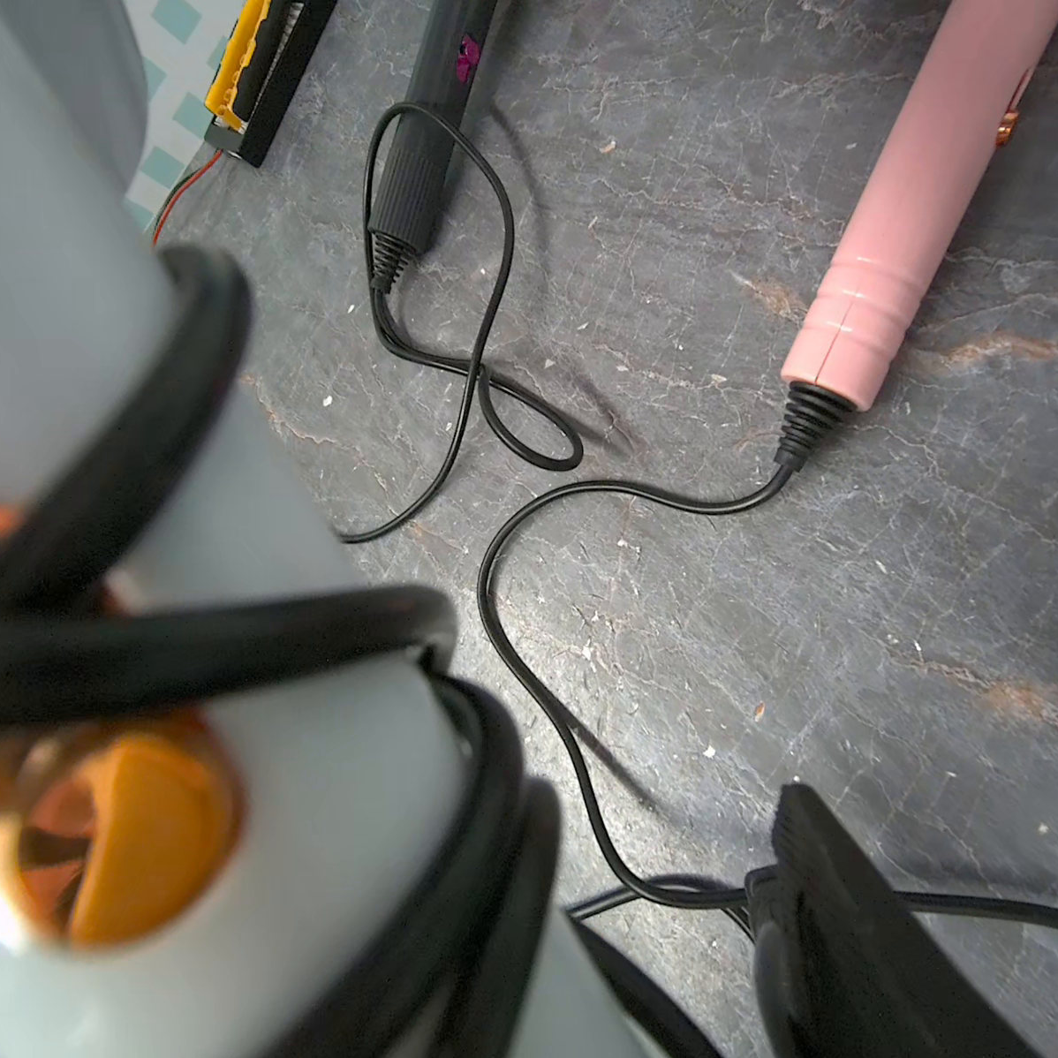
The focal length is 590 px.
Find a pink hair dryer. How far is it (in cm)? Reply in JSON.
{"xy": [954, 123], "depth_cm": 19.8}
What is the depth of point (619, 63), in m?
0.32
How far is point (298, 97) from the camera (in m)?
0.47
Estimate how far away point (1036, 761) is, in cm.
18.6
